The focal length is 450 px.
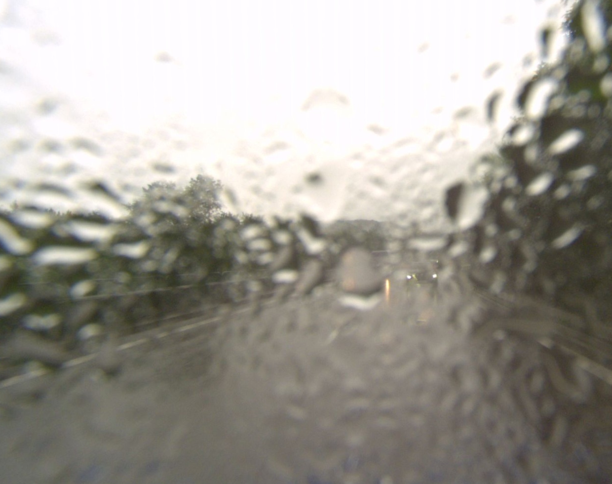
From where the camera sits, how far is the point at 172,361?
8246 millimetres

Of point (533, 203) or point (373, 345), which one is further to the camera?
point (533, 203)

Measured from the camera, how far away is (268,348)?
29.5ft

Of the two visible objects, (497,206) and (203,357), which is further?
(497,206)

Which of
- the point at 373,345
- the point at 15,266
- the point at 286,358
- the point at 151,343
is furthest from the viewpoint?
the point at 15,266

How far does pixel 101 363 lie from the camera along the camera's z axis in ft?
28.0

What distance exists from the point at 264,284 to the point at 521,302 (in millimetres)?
12957

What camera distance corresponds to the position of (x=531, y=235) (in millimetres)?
15056

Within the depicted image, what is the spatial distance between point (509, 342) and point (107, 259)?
57.5ft

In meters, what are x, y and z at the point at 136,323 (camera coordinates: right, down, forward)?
(-4.33, 2.17, 12.52)

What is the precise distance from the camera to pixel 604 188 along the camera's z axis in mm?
9746

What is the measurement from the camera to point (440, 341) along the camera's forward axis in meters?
8.56

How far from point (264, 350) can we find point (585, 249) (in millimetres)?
7732

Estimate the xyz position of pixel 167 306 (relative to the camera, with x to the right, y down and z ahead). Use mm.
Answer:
(-3978, 1959, 13999)

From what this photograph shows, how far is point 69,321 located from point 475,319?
9.51 metres

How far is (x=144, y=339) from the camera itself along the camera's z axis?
11.0m

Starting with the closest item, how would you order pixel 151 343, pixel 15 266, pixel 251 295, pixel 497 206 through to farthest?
1. pixel 151 343
2. pixel 15 266
3. pixel 251 295
4. pixel 497 206

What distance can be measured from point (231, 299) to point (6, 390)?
39.1 ft

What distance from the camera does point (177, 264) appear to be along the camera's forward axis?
86.3ft

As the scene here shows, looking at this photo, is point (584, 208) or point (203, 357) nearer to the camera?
point (203, 357)

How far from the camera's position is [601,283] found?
28.2 feet

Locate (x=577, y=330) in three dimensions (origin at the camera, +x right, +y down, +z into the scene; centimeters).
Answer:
(556, 180, 838)

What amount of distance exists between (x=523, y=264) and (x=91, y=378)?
13.4 metres
